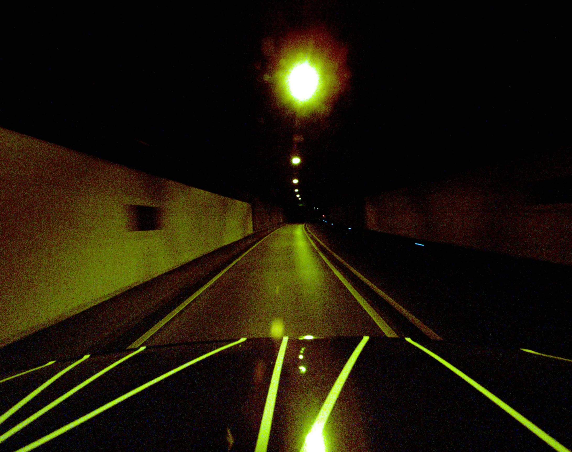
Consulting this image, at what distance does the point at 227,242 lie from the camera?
1260cm

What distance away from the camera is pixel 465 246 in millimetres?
8373

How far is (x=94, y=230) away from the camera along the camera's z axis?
13.8ft

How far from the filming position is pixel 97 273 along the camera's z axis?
4225 millimetres

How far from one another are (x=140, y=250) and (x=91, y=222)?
56.4 inches

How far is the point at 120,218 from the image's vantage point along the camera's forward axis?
4.86m

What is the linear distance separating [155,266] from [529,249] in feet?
31.3

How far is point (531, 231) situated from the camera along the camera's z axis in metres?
6.07

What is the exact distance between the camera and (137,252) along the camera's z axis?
17.5ft

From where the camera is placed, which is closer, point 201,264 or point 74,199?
point 74,199

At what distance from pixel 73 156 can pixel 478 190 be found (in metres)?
10.4

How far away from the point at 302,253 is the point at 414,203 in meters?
6.15

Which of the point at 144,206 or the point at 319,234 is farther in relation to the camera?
the point at 319,234

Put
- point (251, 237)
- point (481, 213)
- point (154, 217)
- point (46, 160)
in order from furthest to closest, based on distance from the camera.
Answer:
point (251, 237) → point (481, 213) → point (154, 217) → point (46, 160)

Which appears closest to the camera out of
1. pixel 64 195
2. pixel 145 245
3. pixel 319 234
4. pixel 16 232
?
pixel 16 232

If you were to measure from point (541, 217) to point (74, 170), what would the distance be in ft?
32.4

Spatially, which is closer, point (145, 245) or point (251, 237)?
point (145, 245)

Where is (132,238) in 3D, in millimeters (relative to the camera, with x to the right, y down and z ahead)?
(-3346, 265, 5184)

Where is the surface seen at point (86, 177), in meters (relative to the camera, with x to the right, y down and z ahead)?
(-3.45, -0.84, 4.10)

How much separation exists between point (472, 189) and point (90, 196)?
10320 millimetres

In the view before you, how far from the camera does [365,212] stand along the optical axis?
20.0 meters

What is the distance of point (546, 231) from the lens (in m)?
5.72

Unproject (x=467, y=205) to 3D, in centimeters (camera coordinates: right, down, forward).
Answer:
(624, -71, 818)
